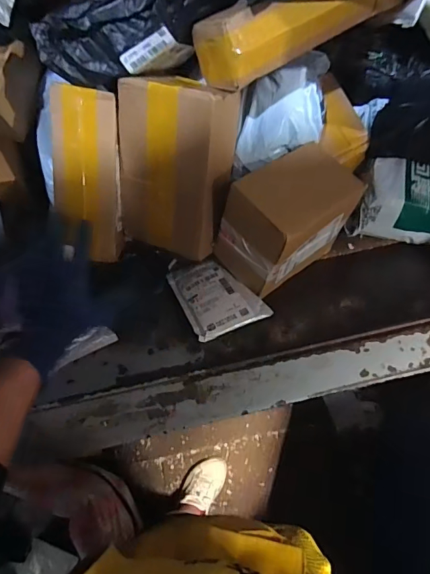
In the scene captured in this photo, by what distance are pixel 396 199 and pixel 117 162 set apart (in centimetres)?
42.5

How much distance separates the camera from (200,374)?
560 millimetres

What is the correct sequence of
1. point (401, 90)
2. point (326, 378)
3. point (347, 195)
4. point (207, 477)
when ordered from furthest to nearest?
point (207, 477), point (401, 90), point (347, 195), point (326, 378)

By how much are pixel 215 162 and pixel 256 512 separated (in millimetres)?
1072

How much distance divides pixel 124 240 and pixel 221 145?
9.58 inches

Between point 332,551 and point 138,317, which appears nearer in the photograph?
point 138,317

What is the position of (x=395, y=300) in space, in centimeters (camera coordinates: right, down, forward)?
(26.5, 2.0, 62.0)

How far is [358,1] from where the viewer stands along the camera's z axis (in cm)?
51.6

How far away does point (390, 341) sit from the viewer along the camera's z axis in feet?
1.87

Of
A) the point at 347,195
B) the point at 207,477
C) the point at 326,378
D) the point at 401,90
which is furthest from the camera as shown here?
the point at 207,477

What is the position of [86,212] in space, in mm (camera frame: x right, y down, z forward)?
(-190, -110, 624)

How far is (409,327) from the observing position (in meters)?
0.58

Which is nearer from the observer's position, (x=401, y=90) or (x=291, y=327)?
(x=291, y=327)

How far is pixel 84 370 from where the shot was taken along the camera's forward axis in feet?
1.92

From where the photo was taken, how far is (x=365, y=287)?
657 mm

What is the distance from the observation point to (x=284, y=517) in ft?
4.36

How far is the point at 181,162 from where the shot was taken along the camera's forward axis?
23.07 inches

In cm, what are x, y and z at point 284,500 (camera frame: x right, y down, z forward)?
(22.1, 68.2, 135.1)

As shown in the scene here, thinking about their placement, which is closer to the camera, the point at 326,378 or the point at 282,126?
the point at 326,378

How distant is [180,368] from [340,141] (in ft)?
1.42

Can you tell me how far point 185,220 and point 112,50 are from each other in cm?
24.1

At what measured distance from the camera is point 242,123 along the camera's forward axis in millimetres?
633

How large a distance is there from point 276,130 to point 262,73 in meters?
0.10
